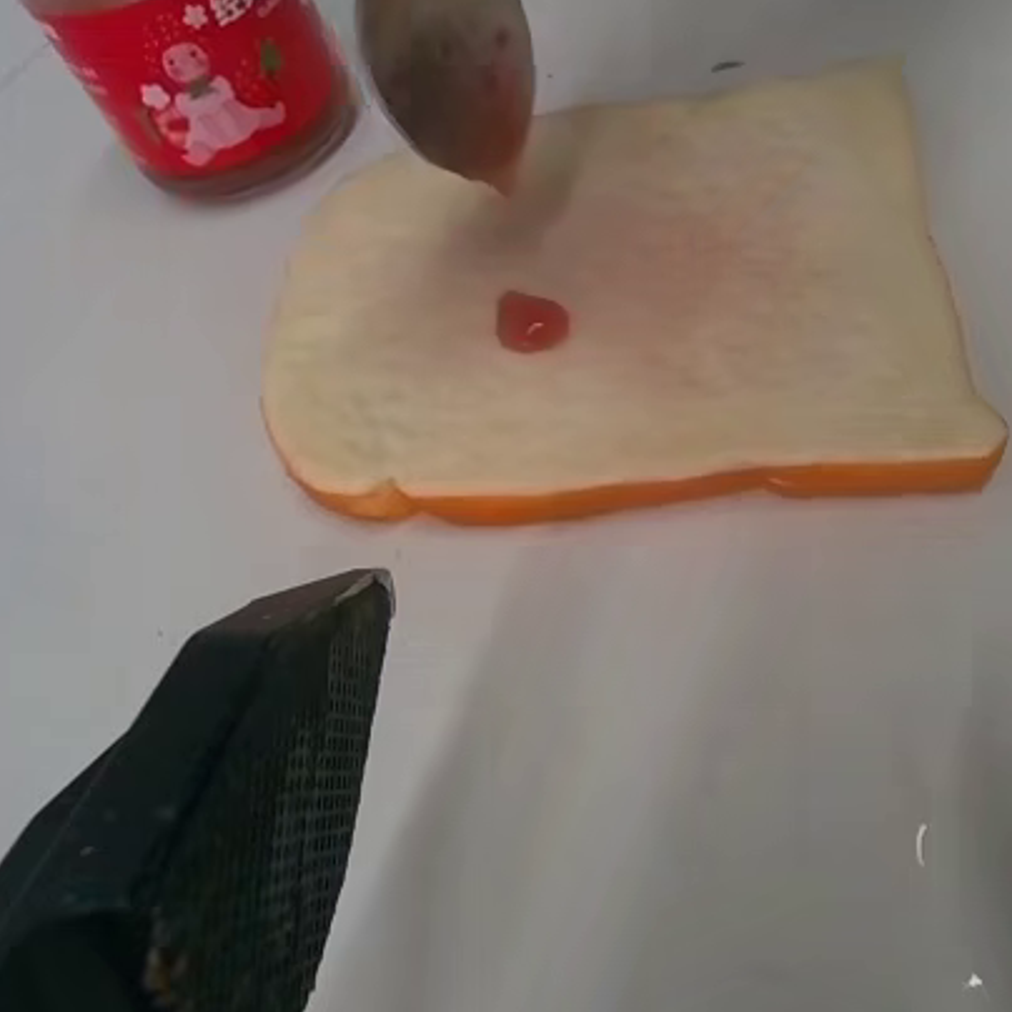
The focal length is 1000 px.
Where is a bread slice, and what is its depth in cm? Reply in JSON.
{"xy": [732, 244], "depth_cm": 19.2}
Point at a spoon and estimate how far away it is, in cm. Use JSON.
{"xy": [442, 23], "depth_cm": 16.2}
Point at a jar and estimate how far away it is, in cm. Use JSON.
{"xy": [176, 6], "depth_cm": 20.7}
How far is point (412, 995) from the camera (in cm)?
13.6
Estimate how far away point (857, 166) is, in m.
0.20
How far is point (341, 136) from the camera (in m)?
0.25
